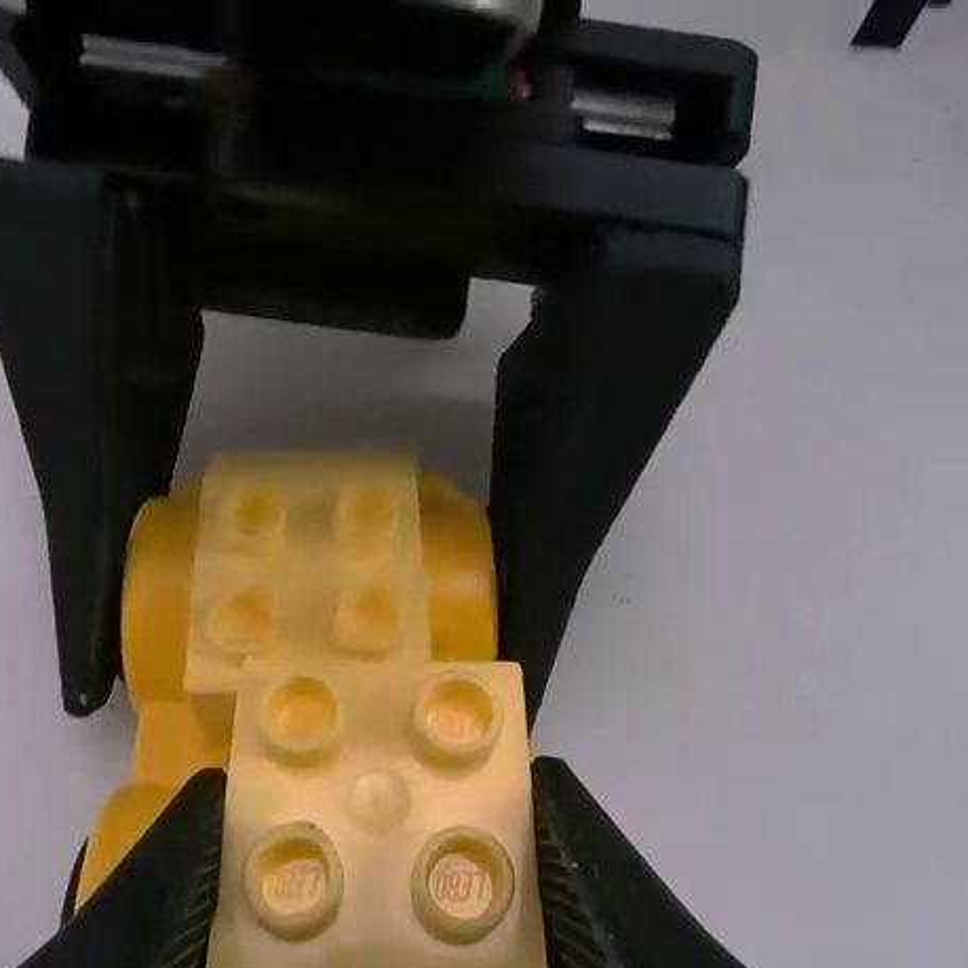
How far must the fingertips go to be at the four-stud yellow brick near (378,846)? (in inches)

The four-stud yellow brick near (378,846) sits 0.6 inches from the gripper's fingertips.

